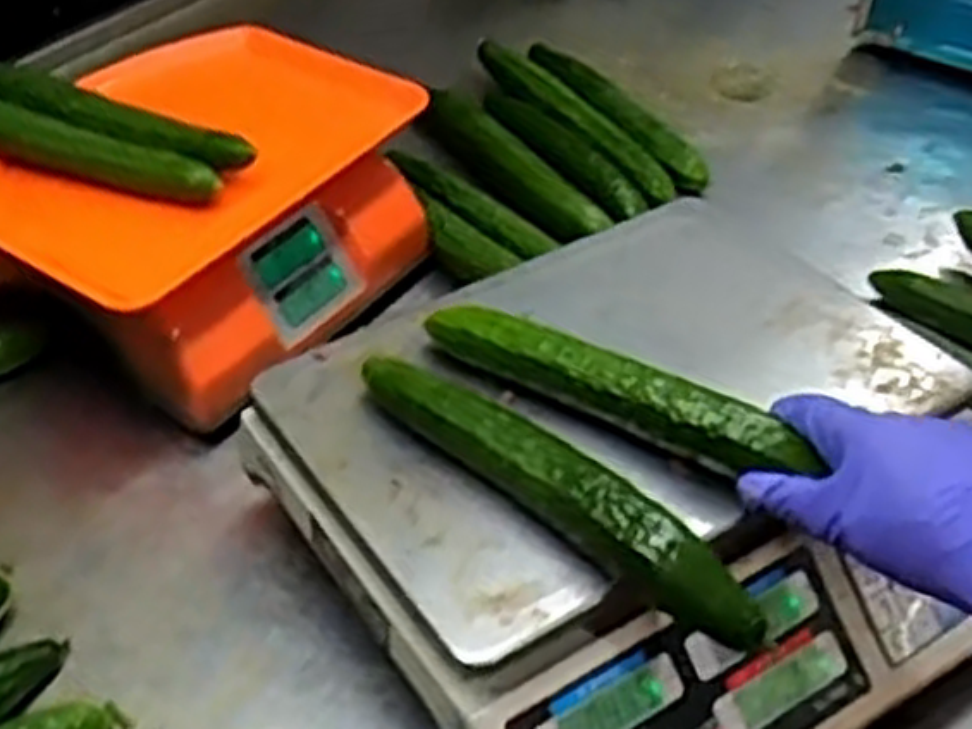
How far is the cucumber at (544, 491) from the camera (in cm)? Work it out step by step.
Edge pixels: (376, 355), (767, 633)
Physical size ≈ 22.3 cm
Apparent size = √((767 - 376)² + (633 - 355)²) = 480 px
Focal length ≈ 1220 px
Distance from the camera = focal length × physical size / apparent size = 1220 × 22.3 / 480 = 56.7 cm
